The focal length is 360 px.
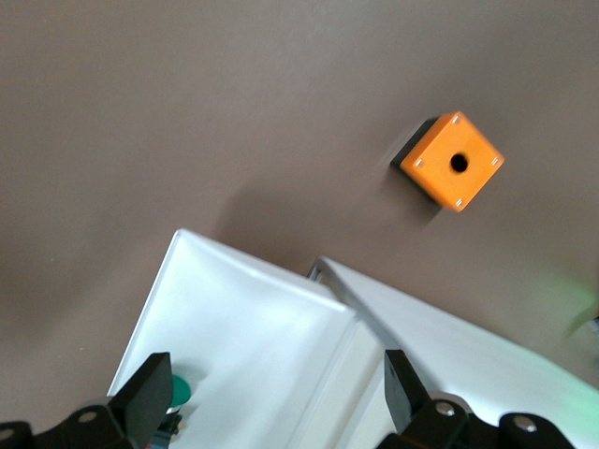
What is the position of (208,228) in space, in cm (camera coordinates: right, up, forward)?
(-10.6, -0.3, 41.3)

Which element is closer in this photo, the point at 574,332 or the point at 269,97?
the point at 269,97

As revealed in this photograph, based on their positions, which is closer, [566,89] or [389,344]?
[389,344]

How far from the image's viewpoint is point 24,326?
403 millimetres

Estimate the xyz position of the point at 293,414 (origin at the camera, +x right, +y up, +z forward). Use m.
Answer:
(-0.009, -0.197, 0.375)

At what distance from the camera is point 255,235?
1.386 ft

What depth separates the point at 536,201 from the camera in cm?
46.9

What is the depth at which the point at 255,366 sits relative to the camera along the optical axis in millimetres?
361

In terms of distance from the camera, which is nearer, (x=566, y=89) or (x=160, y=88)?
(x=160, y=88)

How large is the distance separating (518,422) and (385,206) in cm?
35.3

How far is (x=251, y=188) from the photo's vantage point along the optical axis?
0.41 metres

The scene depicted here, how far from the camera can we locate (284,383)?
36.9cm

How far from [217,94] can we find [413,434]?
1.225 ft

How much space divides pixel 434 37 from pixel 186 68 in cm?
27.9

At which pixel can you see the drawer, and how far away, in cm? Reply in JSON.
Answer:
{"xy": [248, 313], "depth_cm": 35.3}

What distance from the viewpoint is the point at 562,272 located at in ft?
1.63

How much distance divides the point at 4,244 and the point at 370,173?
0.41 metres

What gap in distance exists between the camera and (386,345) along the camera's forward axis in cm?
22.5

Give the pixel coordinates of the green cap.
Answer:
(179,387)
